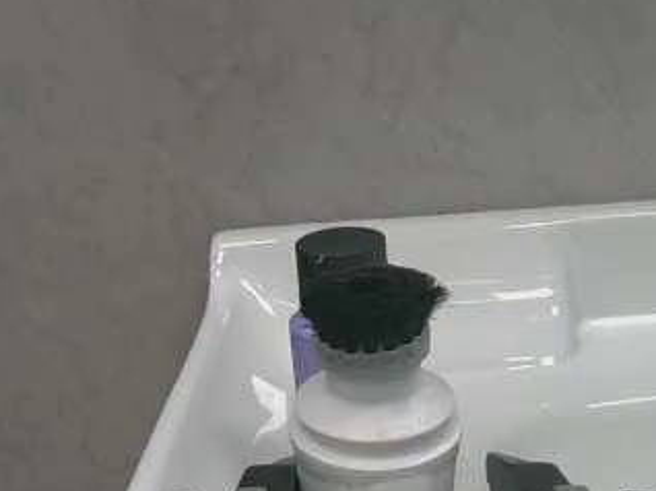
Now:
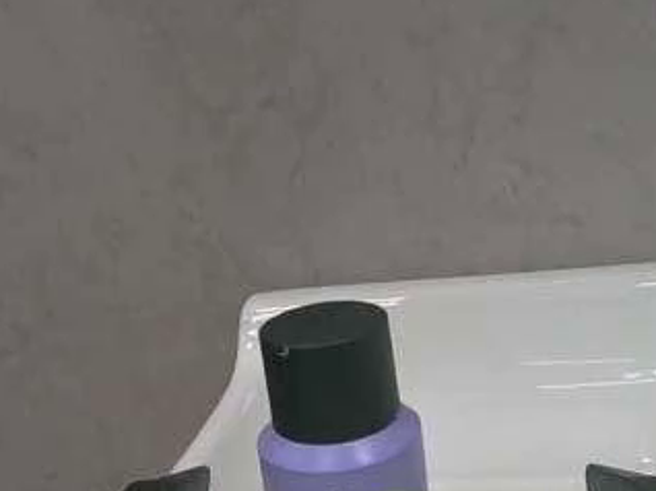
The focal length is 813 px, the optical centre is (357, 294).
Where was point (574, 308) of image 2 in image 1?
[482, 242]
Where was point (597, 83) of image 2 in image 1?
[501, 65]
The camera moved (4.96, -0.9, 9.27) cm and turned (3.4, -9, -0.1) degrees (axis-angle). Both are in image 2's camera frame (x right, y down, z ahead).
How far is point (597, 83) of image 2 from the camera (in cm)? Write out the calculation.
Match in image 1: (501, 65)
Lens distortion: small
Corrected for the turn = (501, 65) rotated by (-3.4, 9, 0.1) degrees = (635, 108)
Shift in x = 635 - 597 = 38 px
Pixels from centre = 635 - 357 = 278 px
Depth = (focal length * move right - pixels from centre * move ahead) / shift = (813 * 4.96 - 278 * 9.27) / 38 = (4032.48 - 2577.06) / 38 = 1455.42 / 38 = 38.3 cm
